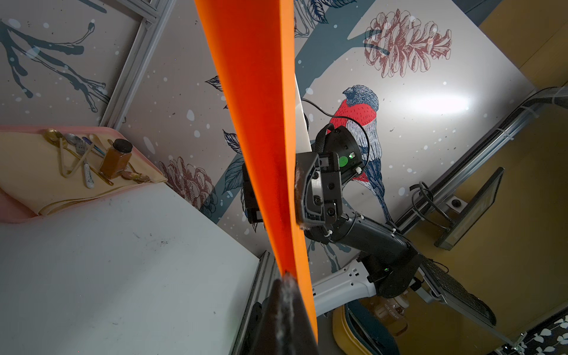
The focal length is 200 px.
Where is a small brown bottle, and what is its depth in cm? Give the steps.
Location: (119, 153)
Endpoints: (107, 178), (125, 139)
Size in the image = √((125 - 107)² + (178 - 139)²) = 43 px
Physical size ≈ 11.7 cm
Depth = focal length × physical size / size in the image = 200 × 11.7 / 43 = 54.4 cm
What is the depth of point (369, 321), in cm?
74.9
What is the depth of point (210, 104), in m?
0.684
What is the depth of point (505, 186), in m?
0.679
